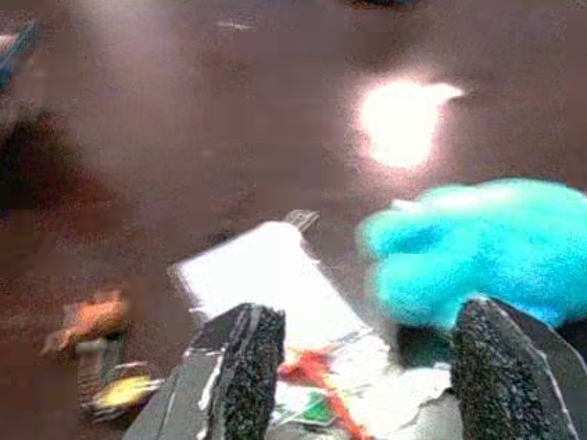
ok so pixel (247,22) and pixel (4,114), which one is further away from the camera in this shot
A) pixel (4,114)
B) pixel (247,22)
B
dist pixel (86,381) to pixel (247,22)?
A) 3.9 in
B) 8.7 in
C) 5.8 in
D) 13.1 in
D
Along the viewing direction, how far away is pixel (465,364)?
A) 7.9 in
B) 3.9 in
B
